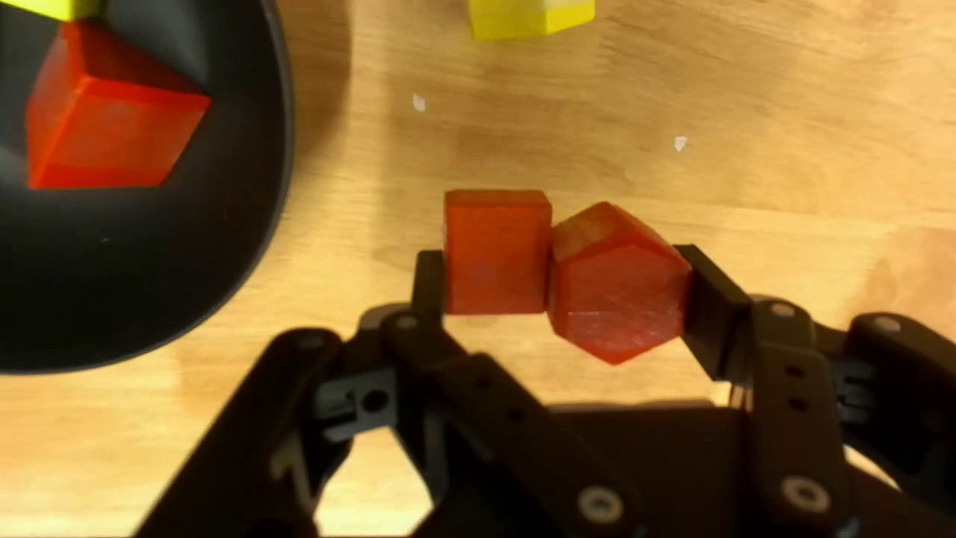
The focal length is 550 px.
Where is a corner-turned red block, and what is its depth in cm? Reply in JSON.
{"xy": [616, 299], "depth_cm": 14.3}
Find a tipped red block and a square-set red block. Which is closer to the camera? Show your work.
Tipped red block: pixel (120, 128), depth: about 17.2 cm
Square-set red block: pixel (497, 253), depth: about 14.7 cm
Comparison: 14.7 < 17.2
Closer: square-set red block
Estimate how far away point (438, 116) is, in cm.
20.3
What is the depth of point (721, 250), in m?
0.23
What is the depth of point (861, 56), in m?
0.20
